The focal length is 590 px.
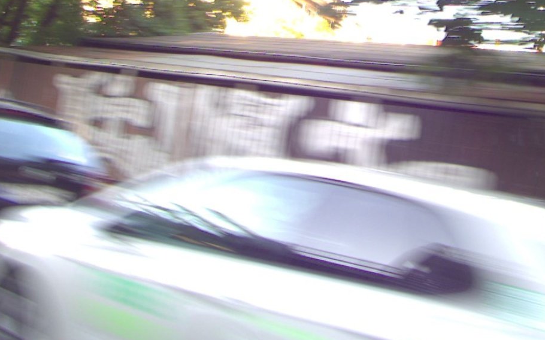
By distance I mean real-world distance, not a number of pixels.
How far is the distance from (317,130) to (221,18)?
1091cm

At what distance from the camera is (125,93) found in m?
9.77

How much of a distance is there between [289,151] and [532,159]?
10.0 ft

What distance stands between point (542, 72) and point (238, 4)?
40.2ft

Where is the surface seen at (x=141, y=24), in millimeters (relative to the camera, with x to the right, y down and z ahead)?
(-3098, -3343, 14274)

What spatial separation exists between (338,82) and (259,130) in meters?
1.25

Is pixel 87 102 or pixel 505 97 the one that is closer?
pixel 505 97

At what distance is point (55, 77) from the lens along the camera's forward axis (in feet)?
35.2

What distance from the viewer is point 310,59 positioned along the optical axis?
31.8 feet

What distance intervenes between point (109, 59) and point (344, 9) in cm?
593

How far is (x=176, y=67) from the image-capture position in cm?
918

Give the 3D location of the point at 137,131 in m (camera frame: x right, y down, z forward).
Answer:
(-2.09, -0.60, 9.50)

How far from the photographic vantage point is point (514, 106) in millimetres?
6176

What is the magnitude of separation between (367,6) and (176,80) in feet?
18.2

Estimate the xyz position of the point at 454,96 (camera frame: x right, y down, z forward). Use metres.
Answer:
(2.03, -0.79, 6.39)

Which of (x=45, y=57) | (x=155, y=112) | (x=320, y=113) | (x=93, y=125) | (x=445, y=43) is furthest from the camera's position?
(x=45, y=57)

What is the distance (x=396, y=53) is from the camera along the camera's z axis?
10.6 meters

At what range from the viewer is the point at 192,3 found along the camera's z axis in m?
17.2

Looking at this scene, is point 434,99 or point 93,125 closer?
point 434,99

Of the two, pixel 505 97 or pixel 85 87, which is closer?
pixel 505 97

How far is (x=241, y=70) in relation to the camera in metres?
8.75

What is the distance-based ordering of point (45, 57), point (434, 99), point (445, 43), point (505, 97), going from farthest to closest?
point (45, 57), point (505, 97), point (434, 99), point (445, 43)

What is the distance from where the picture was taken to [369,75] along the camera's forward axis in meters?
8.54
